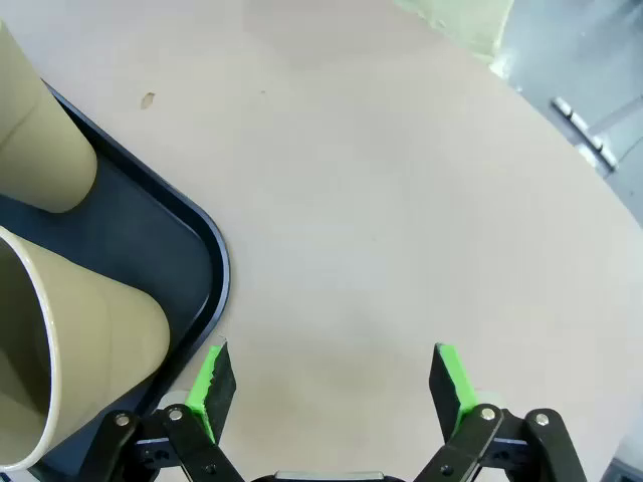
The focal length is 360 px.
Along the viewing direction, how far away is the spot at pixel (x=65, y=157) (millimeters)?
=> 191 mm
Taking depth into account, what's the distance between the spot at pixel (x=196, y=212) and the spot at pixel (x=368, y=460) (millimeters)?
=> 217 mm
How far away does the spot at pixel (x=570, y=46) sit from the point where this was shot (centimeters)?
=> 149.6 cm
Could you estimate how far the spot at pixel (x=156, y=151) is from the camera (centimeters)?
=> 25.3 cm
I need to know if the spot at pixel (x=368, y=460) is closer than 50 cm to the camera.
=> yes
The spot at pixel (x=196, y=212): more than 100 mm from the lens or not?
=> yes
